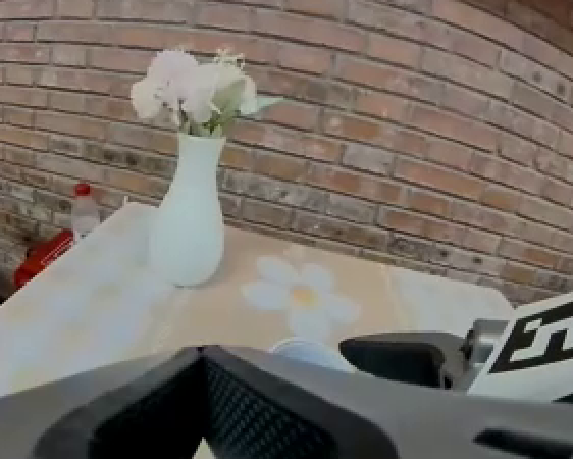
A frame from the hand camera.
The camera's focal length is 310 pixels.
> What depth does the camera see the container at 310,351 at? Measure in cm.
about 25.9cm
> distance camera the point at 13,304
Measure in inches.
about 10.3in
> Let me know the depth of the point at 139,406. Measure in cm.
about 6.6cm
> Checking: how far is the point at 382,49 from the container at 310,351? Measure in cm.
about 59.5cm
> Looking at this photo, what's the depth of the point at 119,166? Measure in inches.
about 26.5in
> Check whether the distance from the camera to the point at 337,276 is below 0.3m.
nope
